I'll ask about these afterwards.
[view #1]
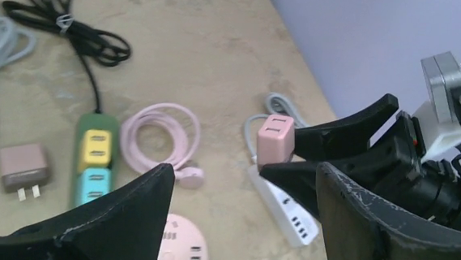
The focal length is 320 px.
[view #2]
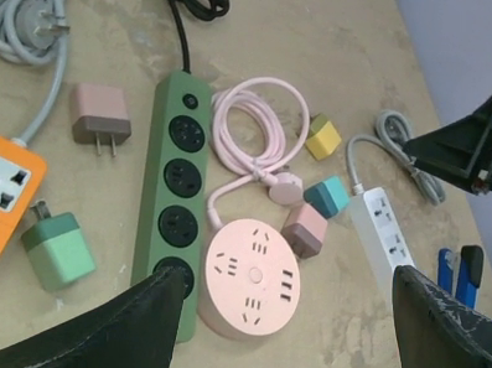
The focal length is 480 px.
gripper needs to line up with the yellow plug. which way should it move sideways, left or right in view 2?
right
